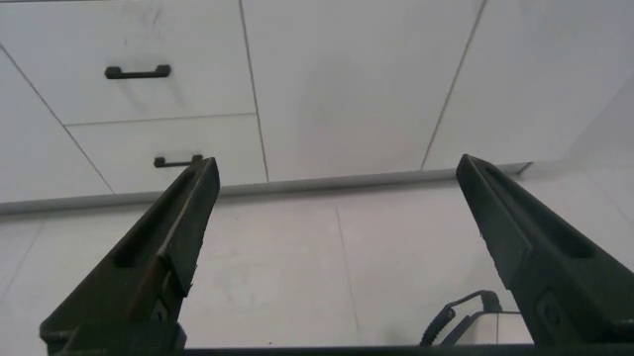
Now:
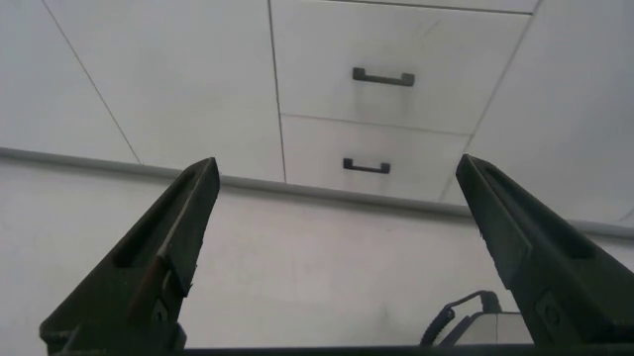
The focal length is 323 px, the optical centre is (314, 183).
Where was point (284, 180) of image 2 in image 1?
[112, 192]
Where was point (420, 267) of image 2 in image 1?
[269, 249]
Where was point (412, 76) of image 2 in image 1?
[167, 67]
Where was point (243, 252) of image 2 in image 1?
[81, 276]
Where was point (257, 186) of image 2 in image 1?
[98, 204]
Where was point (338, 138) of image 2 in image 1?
[137, 140]
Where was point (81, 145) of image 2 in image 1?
out of view
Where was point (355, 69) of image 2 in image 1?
[109, 69]
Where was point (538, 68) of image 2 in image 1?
[281, 37]
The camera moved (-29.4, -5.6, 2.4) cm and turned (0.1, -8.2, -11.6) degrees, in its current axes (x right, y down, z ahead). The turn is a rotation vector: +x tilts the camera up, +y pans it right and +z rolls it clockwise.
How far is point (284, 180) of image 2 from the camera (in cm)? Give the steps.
Same point in image 1: (112, 192)
Lens distortion: small
With the camera's turn undone = (112, 192) rotated by (-0.1, 8.2, 11.6) degrees = (173, 159)
Disparity in x = 173 - 284 = -111 px
Pixels from centre = 173 - 314 = -141 px
Depth = (focal length · move right - pixels from centre · move ahead) / disparity = (323 · (-29.4) - (-141) · 2.4) / (-111) = (-9496.2 - (-338.4)) / (-111) = -9157.8 / (-111) = 82.5 cm
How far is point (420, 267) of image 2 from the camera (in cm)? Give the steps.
Same point in image 1: (269, 249)
Lens distortion: small
With the camera's turn undone = (269, 249) rotated by (-0.1, 8.2, 11.6) degrees = (303, 243)
Disparity in x = 303 - 420 = -117 px
Pixels from centre = 303 - 314 = -11 px
Depth = (focal length · move right - pixels from centre · move ahead) / disparity = (323 · (-29.4) - (-11) · 2.4) / (-117) = (-9496.2 - (-26.4)) / (-117) = -9469.8 / (-117) = 80.9 cm
